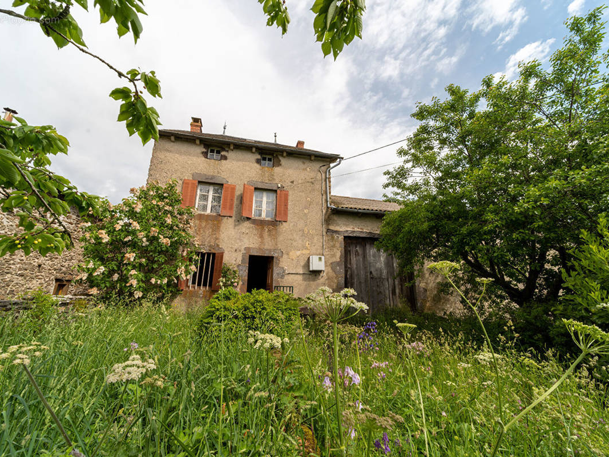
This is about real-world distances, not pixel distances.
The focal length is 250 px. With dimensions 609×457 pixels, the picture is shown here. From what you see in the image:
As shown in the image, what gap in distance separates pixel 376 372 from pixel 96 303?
5959 mm

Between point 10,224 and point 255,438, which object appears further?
point 10,224

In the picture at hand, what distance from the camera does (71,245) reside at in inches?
82.7

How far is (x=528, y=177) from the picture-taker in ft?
17.3

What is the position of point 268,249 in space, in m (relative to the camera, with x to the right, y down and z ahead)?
(-1.26, 0.72, 8.68)

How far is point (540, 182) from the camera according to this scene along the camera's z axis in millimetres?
4786

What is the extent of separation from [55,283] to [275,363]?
9.14 m

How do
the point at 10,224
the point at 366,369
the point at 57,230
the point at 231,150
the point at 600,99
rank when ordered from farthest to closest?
1. the point at 231,150
2. the point at 10,224
3. the point at 600,99
4. the point at 366,369
5. the point at 57,230

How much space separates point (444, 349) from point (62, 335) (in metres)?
4.40

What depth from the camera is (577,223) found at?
4544mm

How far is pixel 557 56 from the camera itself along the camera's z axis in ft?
18.0

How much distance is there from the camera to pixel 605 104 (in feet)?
15.6

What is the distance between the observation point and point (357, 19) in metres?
1.24

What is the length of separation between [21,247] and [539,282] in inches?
346

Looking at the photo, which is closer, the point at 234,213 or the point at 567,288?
the point at 567,288

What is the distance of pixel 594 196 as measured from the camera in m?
4.26

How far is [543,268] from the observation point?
19.0 feet

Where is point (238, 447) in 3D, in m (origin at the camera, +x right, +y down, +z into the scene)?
(-0.32, 1.04, 1.19)

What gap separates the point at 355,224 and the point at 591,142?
20.1 ft

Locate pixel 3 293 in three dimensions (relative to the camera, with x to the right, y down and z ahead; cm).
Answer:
(-754, 162, 622)

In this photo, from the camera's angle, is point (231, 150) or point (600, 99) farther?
point (231, 150)

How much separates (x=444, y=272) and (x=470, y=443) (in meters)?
1.14

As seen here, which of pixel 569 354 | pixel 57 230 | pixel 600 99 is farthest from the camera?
pixel 600 99
